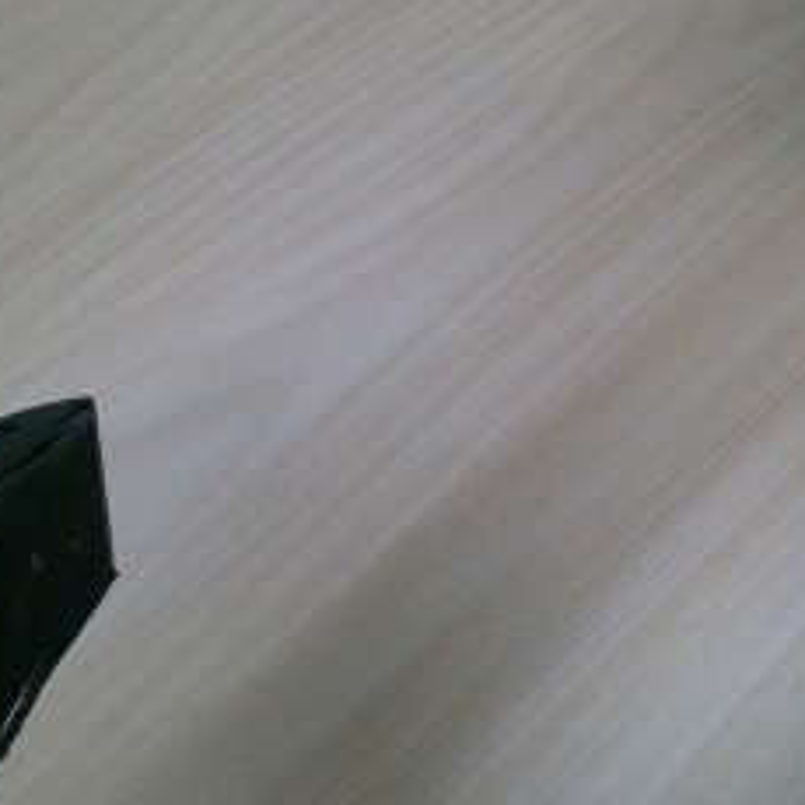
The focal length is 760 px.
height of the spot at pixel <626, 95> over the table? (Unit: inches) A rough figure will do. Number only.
0
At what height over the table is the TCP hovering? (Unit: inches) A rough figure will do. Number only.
3
